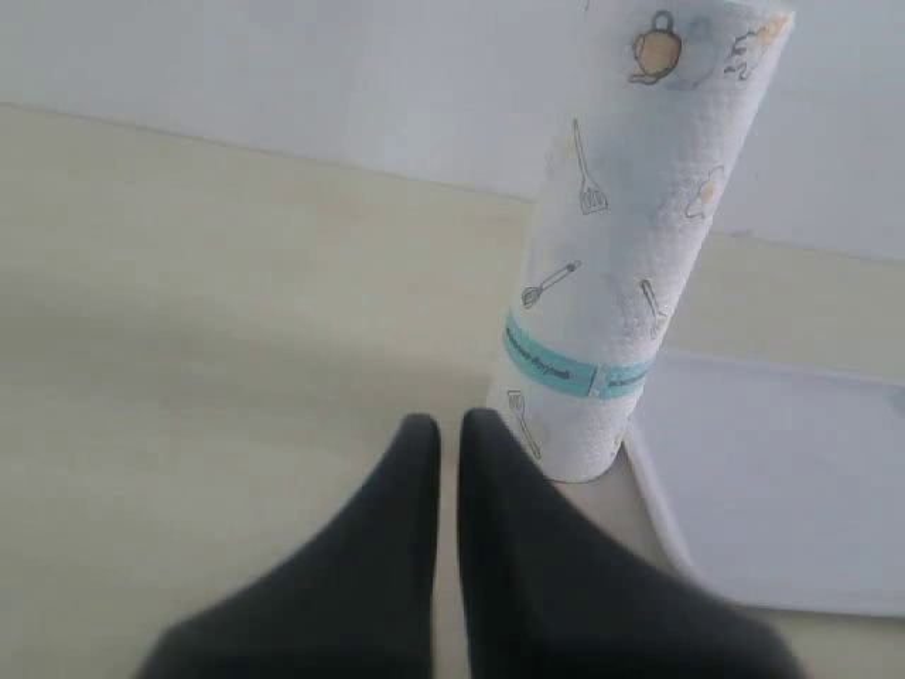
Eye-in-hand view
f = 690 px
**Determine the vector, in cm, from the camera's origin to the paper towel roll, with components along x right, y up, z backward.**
(8.3, 8.7, -26.3)

